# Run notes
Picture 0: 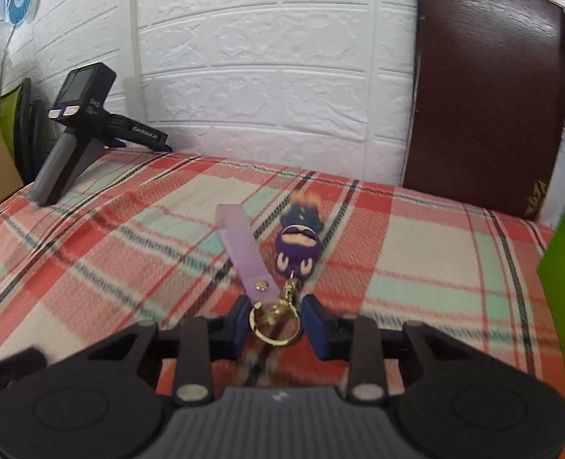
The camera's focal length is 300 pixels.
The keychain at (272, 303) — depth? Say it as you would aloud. Five inches
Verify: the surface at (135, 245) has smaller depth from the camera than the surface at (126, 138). Yes
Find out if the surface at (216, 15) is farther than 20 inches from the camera No
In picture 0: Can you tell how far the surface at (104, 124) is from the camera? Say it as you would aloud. Eleven inches
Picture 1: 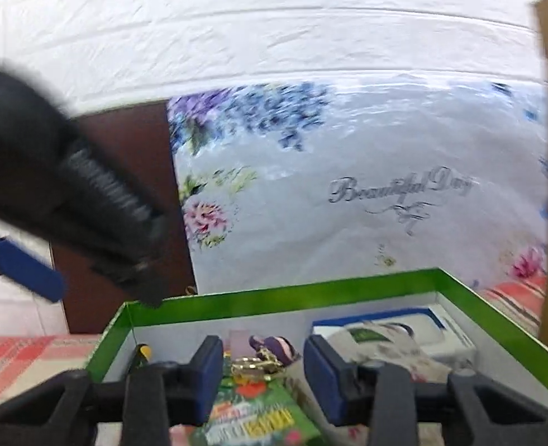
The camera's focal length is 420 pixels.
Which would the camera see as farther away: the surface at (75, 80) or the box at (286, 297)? The surface at (75, 80)
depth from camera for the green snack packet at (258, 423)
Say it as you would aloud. Seven inches
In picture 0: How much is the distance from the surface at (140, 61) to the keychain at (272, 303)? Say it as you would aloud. Sixteen inches
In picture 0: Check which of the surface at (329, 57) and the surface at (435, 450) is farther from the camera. The surface at (329, 57)
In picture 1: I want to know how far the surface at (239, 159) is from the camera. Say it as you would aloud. Sixteen inches
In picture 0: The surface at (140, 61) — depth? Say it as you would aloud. Thirteen inches
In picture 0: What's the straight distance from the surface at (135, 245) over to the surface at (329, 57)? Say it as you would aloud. Ten inches
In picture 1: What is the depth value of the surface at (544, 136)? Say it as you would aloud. Seventeen inches
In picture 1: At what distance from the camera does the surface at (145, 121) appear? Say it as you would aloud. Sixteen inches
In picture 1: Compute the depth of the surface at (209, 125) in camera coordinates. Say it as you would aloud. Sixteen inches
